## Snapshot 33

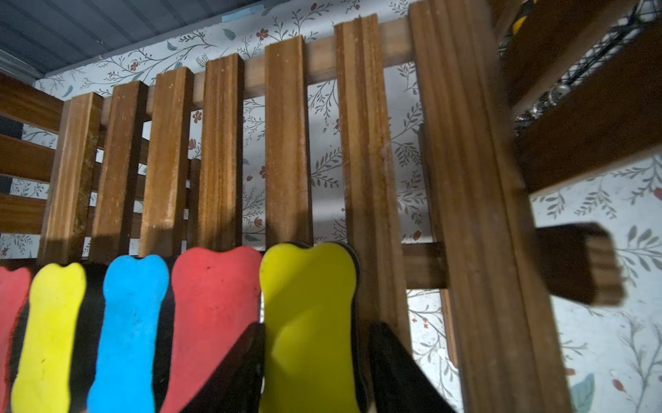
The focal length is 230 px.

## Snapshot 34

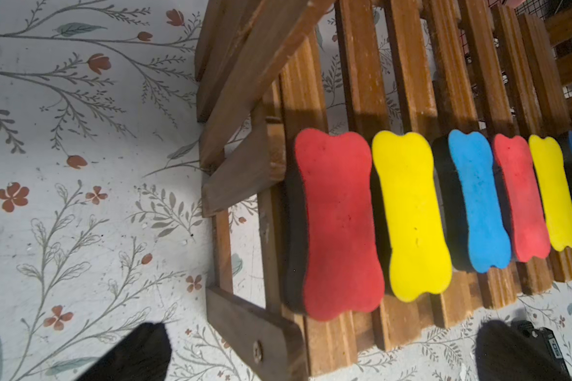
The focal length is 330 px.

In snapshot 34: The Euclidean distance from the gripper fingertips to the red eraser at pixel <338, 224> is 4.2cm.
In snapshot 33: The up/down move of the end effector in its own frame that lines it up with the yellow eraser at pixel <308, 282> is 2.1cm up.
